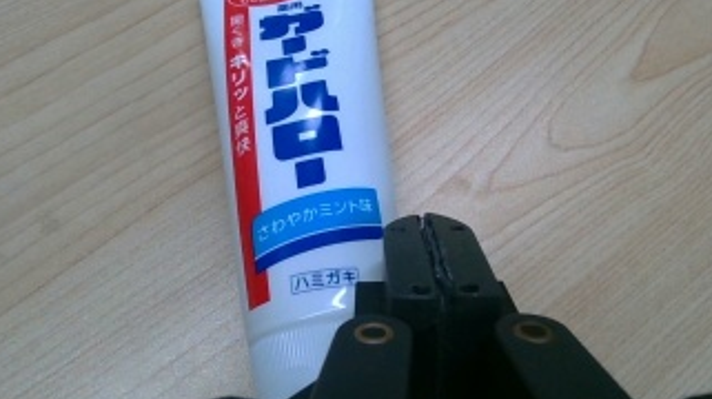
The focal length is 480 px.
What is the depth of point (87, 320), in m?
0.135
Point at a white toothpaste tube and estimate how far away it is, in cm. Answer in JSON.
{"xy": [289, 25], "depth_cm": 14.7}
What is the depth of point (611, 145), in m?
0.161
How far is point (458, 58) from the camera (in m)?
0.169
